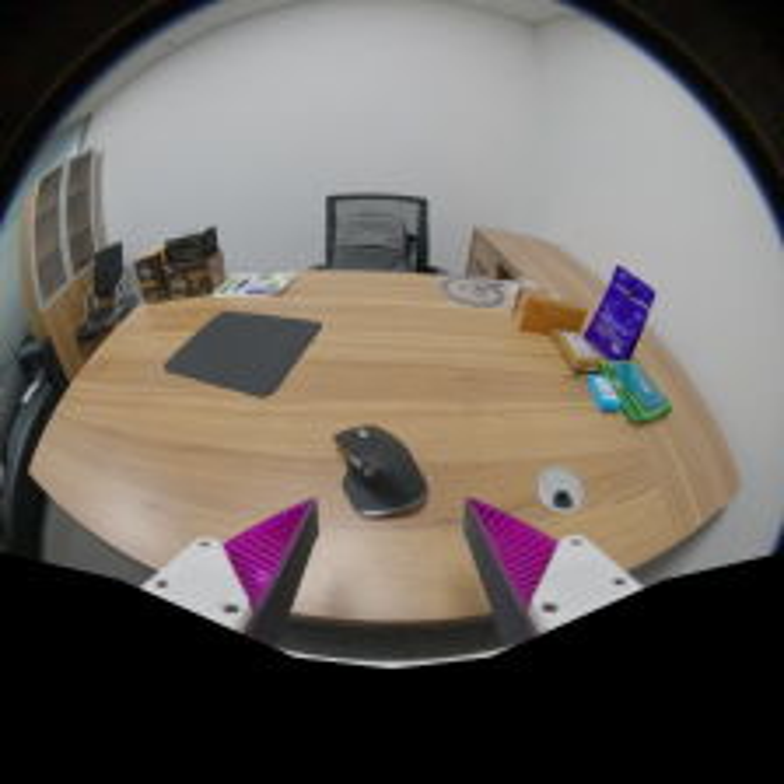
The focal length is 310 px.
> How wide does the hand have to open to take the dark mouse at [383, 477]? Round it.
7 centimeters
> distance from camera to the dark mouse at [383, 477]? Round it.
29 centimeters
